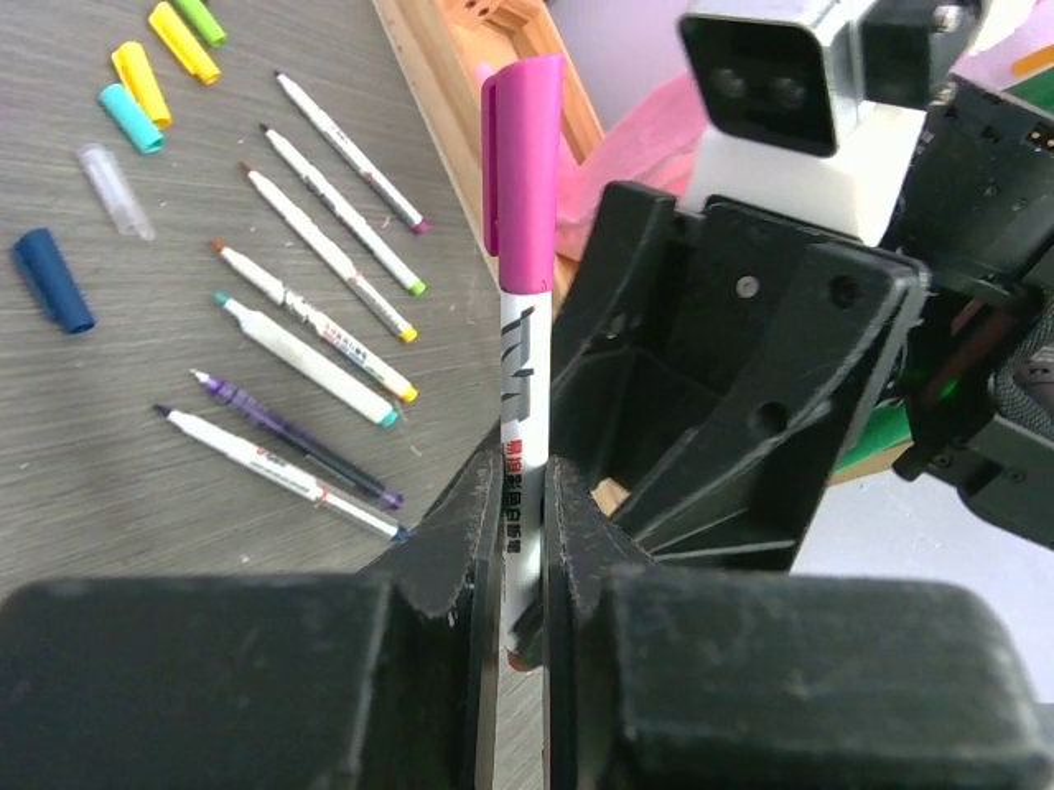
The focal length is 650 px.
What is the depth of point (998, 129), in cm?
18.3
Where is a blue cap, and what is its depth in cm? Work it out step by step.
Location: (41, 267)
Edge pixels: (25, 233), (75, 333)
Size in pixels = sqrt((75 - 25)^2 + (333 - 233)^2) = 112 px
True size: about 4.2 cm
Distance = focal length * true size / size in pixels = 650 * 4.2 / 112 = 24.4 cm
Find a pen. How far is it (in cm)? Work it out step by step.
Location: (290, 213)
Edge pixels: (243, 163), (412, 338)
Size in pixels = sqrt((412 - 243)^2 + (338 - 163)^2) = 243 px
True size: about 13.4 cm
Distance = focal length * true size / size in pixels = 650 * 13.4 / 243 = 35.8 cm
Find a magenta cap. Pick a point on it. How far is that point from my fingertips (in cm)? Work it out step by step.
Where the fingertips would meet: pixel (518, 471), depth: about 14.9 cm
Magenta cap: pixel (524, 91), depth: about 10.8 cm
Ahead = object depth - fingertip depth = 10.8 - 14.9 = -4.1 cm
Right of the fingertips: about 0.2 cm
Down from the fingertips: about -6.8 cm
Distance = sqrt(ahead^2 + right^2 + down^2) = sqrt((-4.1)^2 + 0.2^2 + (-6.8)^2) = 7.9 cm
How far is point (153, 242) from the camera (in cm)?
29.6
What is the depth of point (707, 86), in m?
0.160
